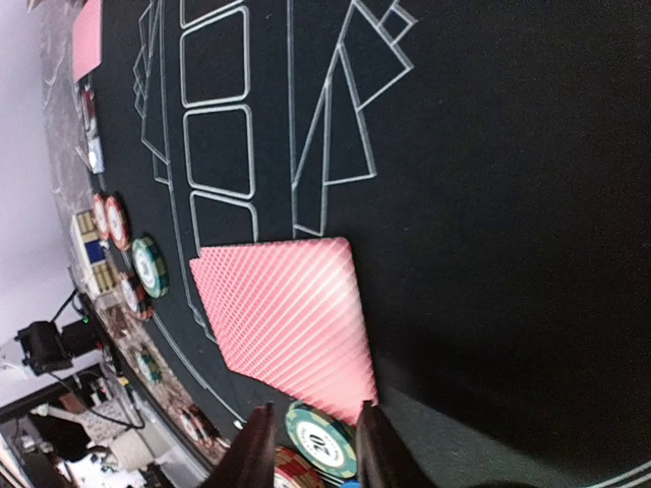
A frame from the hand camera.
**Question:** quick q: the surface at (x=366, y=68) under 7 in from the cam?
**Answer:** yep

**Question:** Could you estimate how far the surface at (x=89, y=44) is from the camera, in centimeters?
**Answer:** 21.0

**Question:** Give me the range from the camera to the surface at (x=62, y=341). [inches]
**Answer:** 18.6

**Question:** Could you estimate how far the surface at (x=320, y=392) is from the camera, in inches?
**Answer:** 4.9

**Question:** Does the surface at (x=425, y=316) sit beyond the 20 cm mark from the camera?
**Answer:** nope

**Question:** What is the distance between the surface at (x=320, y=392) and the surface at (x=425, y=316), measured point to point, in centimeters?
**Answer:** 5.9

